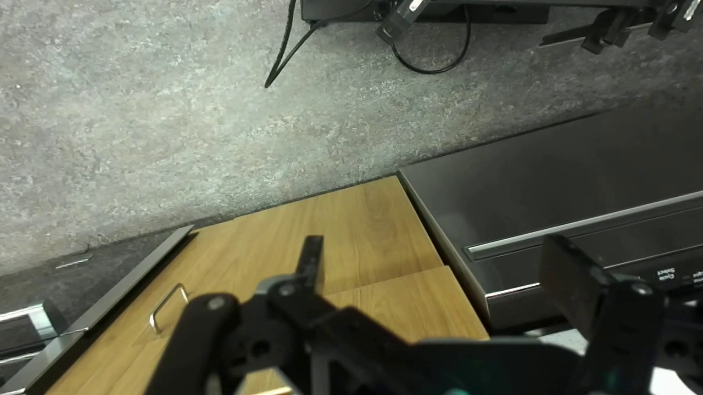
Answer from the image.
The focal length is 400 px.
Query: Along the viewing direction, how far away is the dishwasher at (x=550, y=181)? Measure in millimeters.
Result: 630
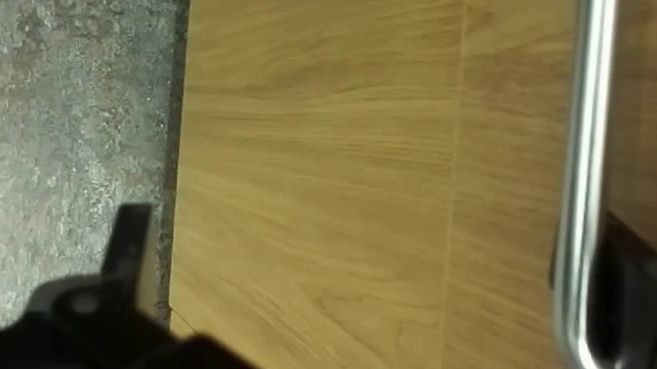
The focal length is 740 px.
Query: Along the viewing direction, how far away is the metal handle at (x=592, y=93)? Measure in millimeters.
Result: 154
